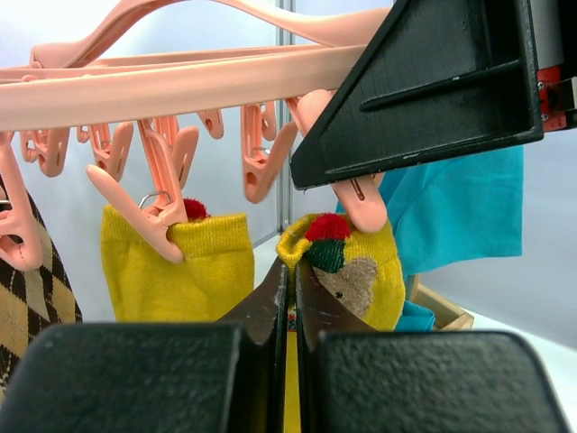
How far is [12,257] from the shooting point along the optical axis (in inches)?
5.86

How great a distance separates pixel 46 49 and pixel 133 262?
0.828 feet

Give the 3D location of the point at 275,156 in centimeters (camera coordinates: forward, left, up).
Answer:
(18.6, 1.0, 3.2)

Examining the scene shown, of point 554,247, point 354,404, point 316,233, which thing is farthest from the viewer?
point 554,247

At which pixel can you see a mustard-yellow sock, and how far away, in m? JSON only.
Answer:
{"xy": [356, 271], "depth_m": 0.140}

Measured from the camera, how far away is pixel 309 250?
13.8 centimetres

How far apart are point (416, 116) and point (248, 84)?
6.3 centimetres

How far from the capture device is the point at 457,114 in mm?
118

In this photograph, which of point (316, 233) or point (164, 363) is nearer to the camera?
point (164, 363)

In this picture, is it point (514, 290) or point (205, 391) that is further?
point (514, 290)

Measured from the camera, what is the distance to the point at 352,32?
0.142m

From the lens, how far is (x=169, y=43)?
0.556m

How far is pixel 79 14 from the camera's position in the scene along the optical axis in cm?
45.4

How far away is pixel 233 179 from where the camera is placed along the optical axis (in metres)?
0.744

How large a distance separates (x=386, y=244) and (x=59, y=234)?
0.512 meters

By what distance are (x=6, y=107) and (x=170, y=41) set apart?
506 millimetres

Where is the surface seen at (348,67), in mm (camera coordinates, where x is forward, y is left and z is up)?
(142, -22, 61)

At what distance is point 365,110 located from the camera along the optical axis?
124 mm
